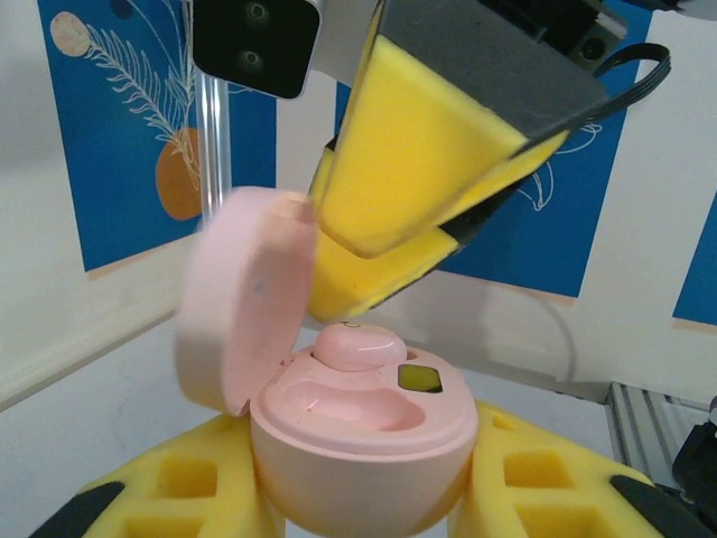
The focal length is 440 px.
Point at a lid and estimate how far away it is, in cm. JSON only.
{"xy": [241, 296], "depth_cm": 6.2}
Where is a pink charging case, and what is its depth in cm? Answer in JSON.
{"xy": [359, 450], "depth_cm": 6.0}
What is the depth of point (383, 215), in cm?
8.8
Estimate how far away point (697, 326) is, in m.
0.613
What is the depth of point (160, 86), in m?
0.697
